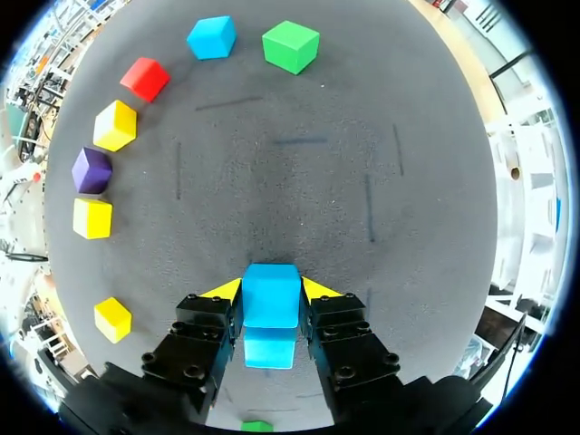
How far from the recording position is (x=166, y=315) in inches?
4.86

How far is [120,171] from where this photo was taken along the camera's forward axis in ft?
0.404

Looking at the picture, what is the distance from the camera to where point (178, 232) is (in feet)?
0.400

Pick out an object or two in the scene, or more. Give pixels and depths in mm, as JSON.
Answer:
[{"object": "blue cube", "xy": [269, 291], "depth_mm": 90}]

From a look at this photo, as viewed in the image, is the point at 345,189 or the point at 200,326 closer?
the point at 200,326

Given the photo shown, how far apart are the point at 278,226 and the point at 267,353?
8.1cm

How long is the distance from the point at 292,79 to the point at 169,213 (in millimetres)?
133

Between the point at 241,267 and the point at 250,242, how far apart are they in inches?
0.73

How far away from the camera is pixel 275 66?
0.118 metres

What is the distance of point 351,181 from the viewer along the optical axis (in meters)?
0.118

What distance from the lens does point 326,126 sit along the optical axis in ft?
0.387

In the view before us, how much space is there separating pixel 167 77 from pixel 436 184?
245 millimetres

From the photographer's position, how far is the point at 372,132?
117 mm

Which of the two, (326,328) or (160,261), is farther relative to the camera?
(160,261)

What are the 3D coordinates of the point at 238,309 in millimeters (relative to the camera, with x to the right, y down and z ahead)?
(-19, 48, 83)

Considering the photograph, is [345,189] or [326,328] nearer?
[326,328]

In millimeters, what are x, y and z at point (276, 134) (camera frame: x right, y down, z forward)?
(-1, -50, 119)

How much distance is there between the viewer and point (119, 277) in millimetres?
125
